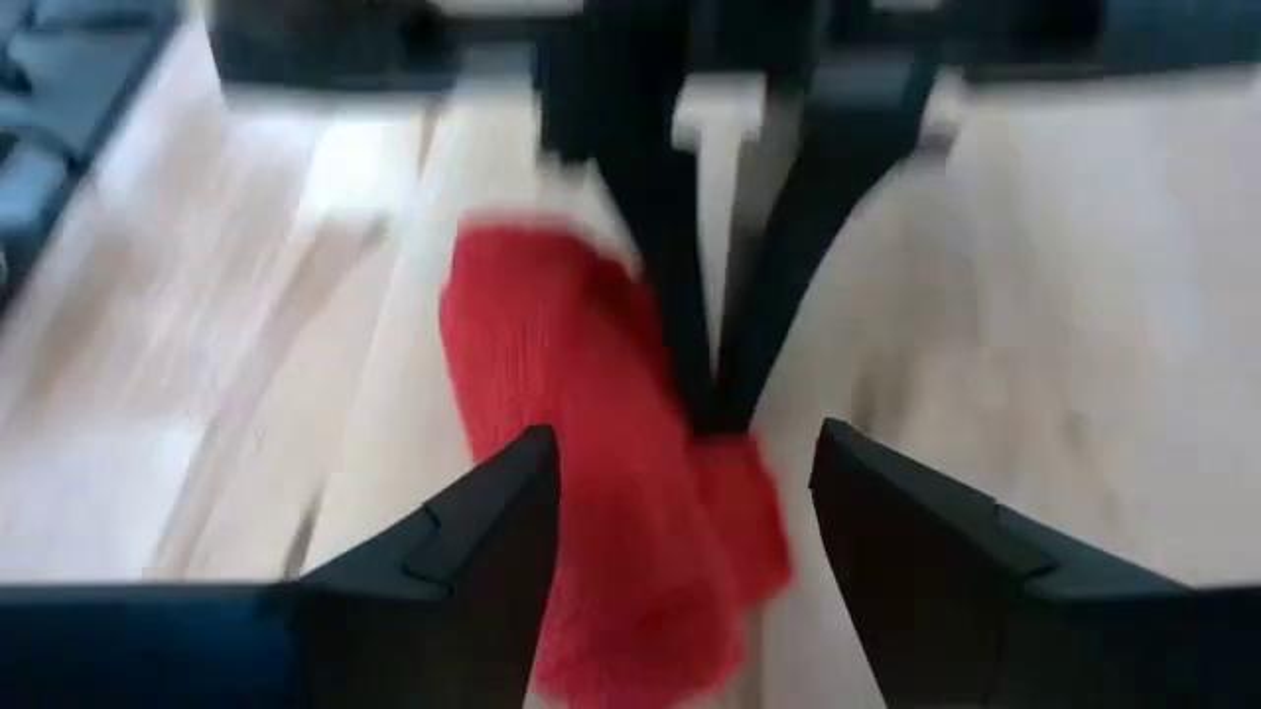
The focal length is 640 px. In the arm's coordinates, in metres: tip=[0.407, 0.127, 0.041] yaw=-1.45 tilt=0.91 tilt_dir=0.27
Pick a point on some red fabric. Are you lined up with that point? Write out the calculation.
Red fabric: pixel (672, 560)
Going straight down, the gripper lands at: (703, 503)
Gap right in the image ~ -0.006 m
Gap up in the image ~ -0.012 m
Image right, in the arm's axes = (cos(yaw), sin(yaw)) = (cos(-1.45), sin(-1.45)) = (0.121, -0.993)
Image up, in the arm's axes = (-sin(yaw), cos(yaw)) = (0.993, 0.121)
Move = gap right * image right + gap up * image up = -0.006 * (0.121, -0.993) + (-0.012) * (0.993, 0.121) = (-0.013, 0.005) m
Target = tip + move = (0.407, 0.127) + (-0.013, 0.005) = (0.394, 0.132) m
Length of the move = sqrt((-0.013)**2 + 0.005**2) = 0.014 m
Lined up (within 0.02 m)? 0.014 < 0.02, so yes
